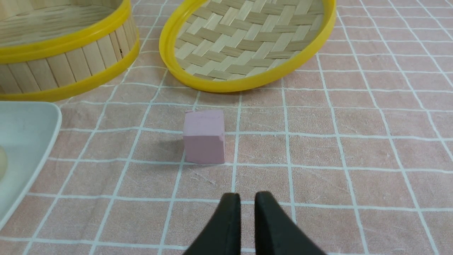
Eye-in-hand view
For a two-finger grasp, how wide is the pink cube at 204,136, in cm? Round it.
3
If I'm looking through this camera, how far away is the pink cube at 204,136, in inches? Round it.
10
